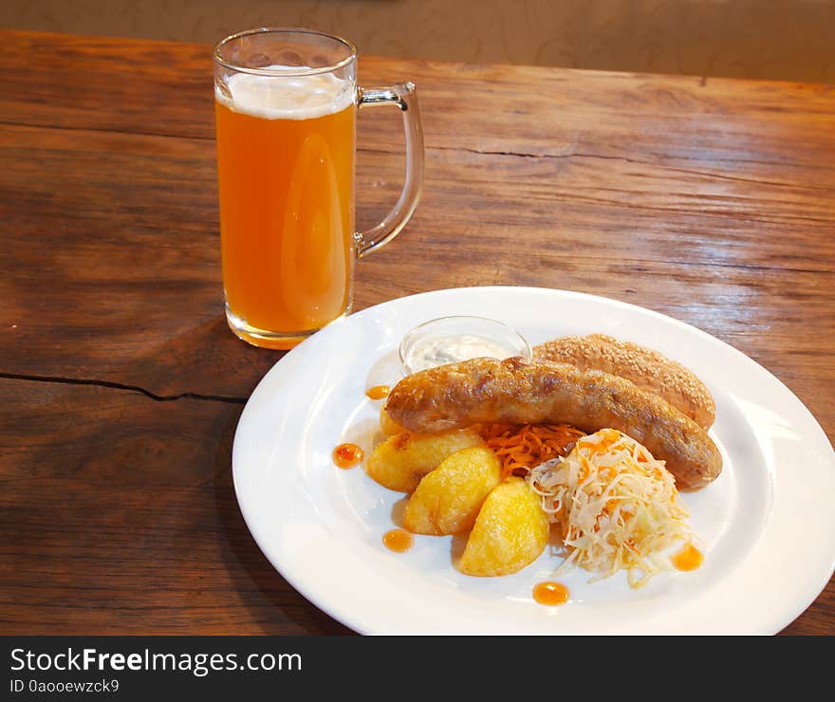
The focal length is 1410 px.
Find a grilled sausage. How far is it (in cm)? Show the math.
Location: (553, 405)
Opposite edges: (402, 379), (713, 442)
Size in pixels = √((713 − 402)² + (442 − 379)²) = 317 px
Actual size ≈ 15.6 cm
Distance from the camera = focal length × actual size / size in pixels = 1410 × 15.6 / 317 = 69.4 cm
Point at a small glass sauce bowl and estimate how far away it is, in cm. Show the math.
Location: (459, 342)
Opposite edges: (398, 349), (523, 337)
Size in pixels = √((523 − 398)² + (349 − 337)²) = 126 px
Actual size ≈ 7.0 cm
Distance from the camera = focal length × actual size / size in pixels = 1410 × 7.0 / 126 = 78.3 cm
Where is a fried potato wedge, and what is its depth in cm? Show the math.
Location: (415, 456)
Opposite edges: (368, 473), (476, 434)
Size in pixels = √((476 − 368)² + (473 − 434)²) = 115 px
Actual size ≈ 5.7 cm
Distance from the camera = focal length × actual size / size in pixels = 1410 × 5.7 / 115 = 69.9 cm
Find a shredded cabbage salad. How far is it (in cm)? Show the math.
Location: (613, 507)
Opposite edges: (564, 457), (670, 567)
Size in pixels = √((670 − 564)² + (567 − 457)²) = 153 px
Actual size ≈ 7.3 cm
Distance from the camera = focal length × actual size / size in pixels = 1410 × 7.3 / 153 = 67.3 cm
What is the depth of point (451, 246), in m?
0.932
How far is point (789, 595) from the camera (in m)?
0.632
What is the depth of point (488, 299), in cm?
83.2
